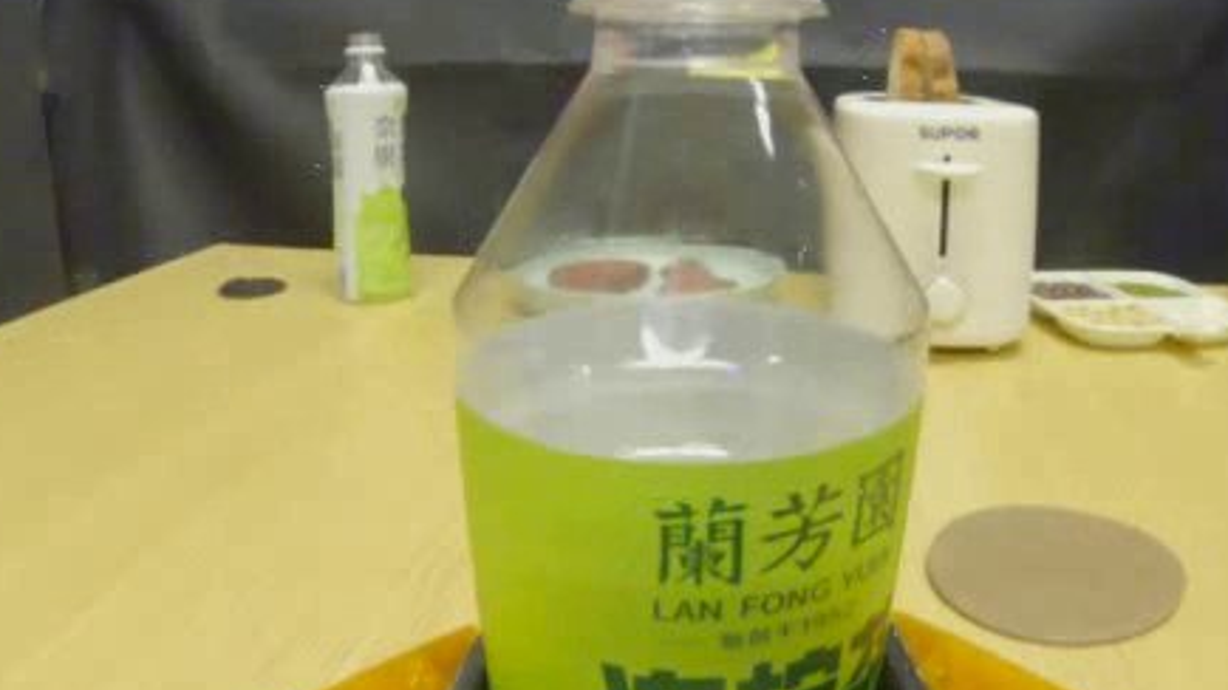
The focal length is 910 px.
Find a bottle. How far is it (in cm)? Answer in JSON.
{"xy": [694, 303], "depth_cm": 10.2}
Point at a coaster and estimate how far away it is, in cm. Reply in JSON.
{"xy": [1045, 572], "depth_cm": 26.7}
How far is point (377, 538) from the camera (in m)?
0.298
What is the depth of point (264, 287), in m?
0.684
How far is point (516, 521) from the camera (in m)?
0.106
